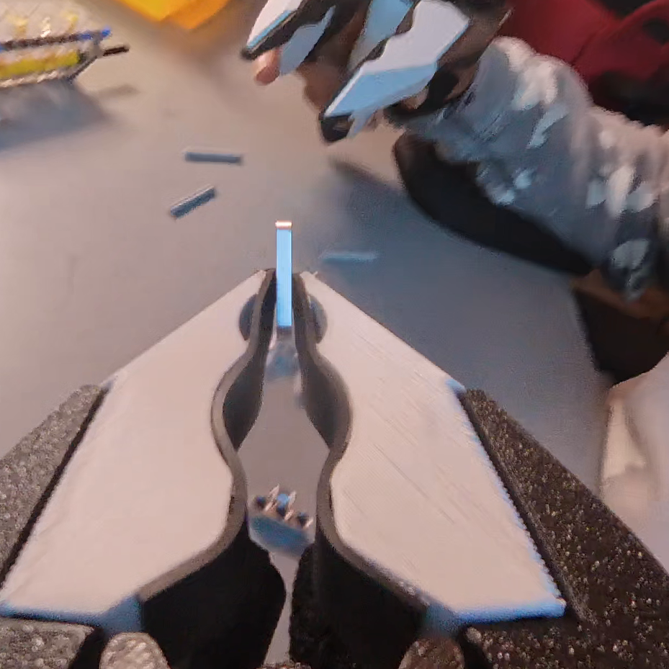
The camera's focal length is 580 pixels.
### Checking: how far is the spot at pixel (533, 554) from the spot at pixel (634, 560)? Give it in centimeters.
1.2 centimeters

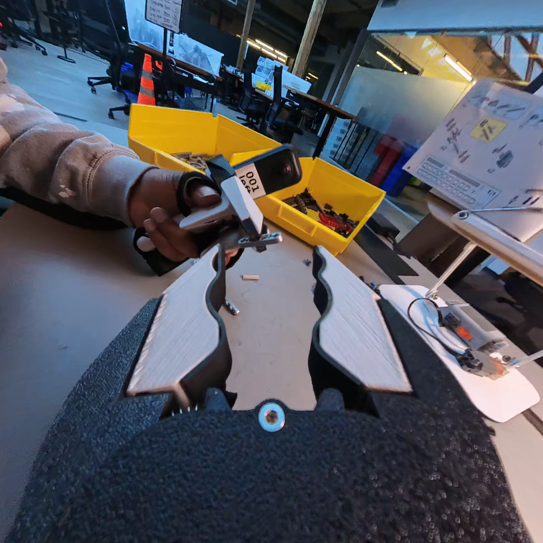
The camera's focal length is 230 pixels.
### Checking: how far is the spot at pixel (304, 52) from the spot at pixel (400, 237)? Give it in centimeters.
427.9 centimeters

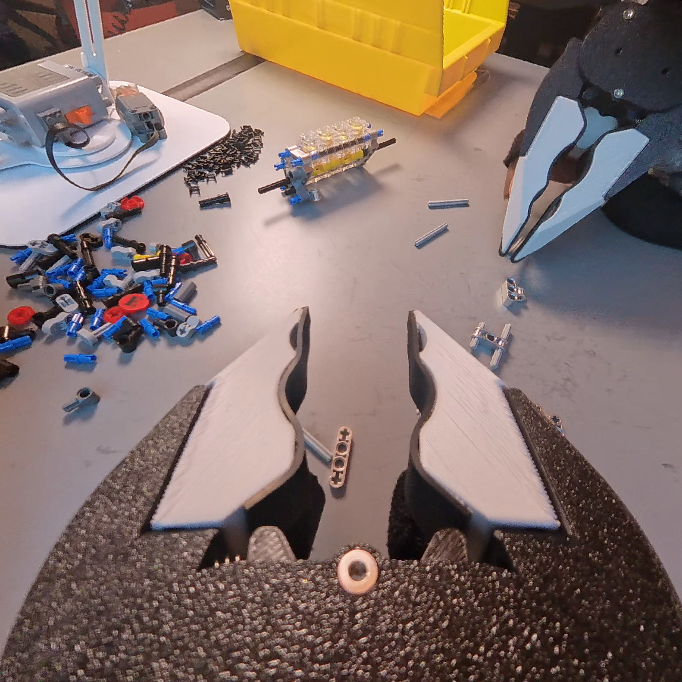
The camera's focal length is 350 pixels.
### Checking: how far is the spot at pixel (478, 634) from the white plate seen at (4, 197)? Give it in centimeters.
37.9 centimeters

